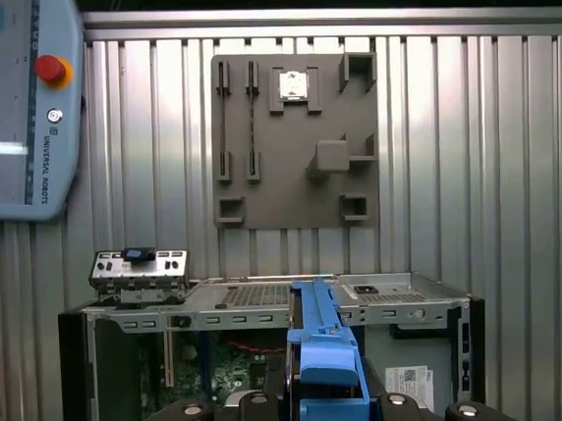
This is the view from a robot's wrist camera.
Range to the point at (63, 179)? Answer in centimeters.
Approx. 46.0 centimetres
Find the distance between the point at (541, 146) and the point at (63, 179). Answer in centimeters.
Approx. 59.2 centimetres
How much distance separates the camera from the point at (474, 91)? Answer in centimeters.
Approx. 49.1 centimetres
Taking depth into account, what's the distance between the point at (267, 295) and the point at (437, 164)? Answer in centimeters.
Approx. 28.1 centimetres
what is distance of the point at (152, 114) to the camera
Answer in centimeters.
Approx. 49.5 centimetres
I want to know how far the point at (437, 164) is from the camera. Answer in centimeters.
Approx. 49.1 centimetres
